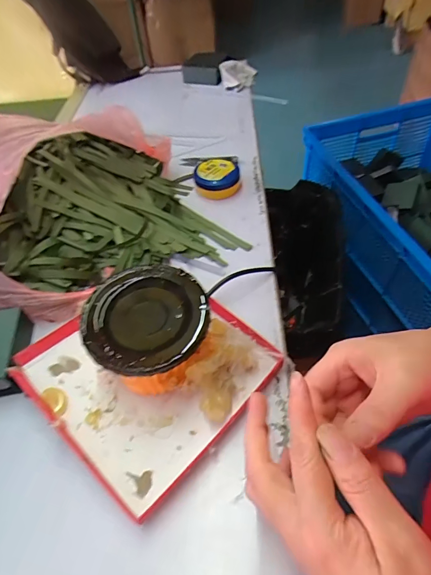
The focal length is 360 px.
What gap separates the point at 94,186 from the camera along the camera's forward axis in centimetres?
52.9

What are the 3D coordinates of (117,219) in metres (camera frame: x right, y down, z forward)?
(-0.139, -0.096, 0.503)

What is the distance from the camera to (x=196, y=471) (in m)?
0.312

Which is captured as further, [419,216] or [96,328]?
[419,216]

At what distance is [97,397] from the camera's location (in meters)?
0.350

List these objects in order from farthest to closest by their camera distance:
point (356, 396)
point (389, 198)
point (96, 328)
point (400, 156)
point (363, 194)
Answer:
point (400, 156), point (389, 198), point (363, 194), point (96, 328), point (356, 396)

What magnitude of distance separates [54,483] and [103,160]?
1.529 ft

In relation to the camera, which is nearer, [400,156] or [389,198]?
[389,198]

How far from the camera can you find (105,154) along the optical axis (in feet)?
1.937

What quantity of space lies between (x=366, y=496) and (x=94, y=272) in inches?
15.06

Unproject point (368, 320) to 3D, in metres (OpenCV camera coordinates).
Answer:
(0.433, 0.095, 1.006)

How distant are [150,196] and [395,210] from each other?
82.1 cm

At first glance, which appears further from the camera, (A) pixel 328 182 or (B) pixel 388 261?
(A) pixel 328 182

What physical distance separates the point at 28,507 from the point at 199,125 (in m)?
0.816

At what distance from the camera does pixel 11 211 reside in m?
0.474

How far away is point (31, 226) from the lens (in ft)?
1.583

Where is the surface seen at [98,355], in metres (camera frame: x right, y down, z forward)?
(-0.098, 0.058, 0.299)

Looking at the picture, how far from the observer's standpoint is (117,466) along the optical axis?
311 mm

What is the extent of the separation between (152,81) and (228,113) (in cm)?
19.2

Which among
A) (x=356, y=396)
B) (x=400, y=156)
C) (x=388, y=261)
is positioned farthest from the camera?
(x=400, y=156)

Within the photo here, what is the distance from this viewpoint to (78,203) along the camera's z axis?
51.2cm

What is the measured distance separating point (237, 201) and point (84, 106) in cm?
53.7

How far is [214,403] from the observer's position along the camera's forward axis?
32.6 centimetres
